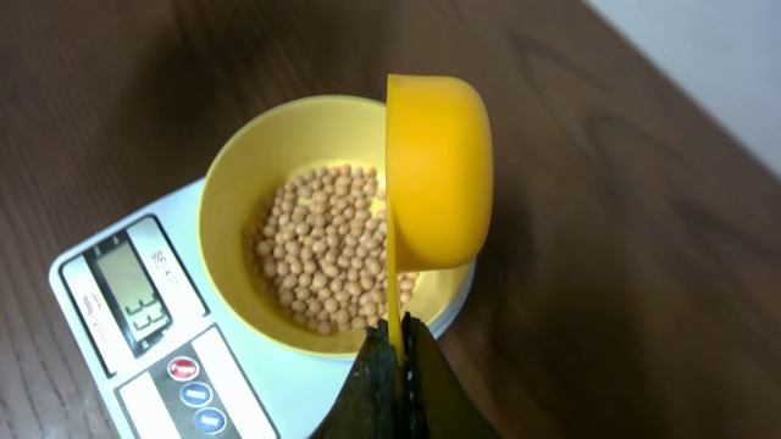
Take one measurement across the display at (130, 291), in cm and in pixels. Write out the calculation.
Actual span ≈ 1.9 cm
Edge pixels: (116, 300), (149, 282)
Span in pixels = √((149 - 116)² + (300 - 282)²) = 38 px
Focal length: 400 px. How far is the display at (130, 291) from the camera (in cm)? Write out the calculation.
Depth = focal length × actual span / span in pixels = 400 × 1.9 / 38 = 20.0 cm
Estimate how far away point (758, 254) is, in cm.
30.4
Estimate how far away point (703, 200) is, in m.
0.316
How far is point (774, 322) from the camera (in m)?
0.283
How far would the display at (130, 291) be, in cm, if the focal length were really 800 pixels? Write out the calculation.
Depth = focal length × actual span / span in pixels = 800 × 1.9 / 38 = 40.0 cm
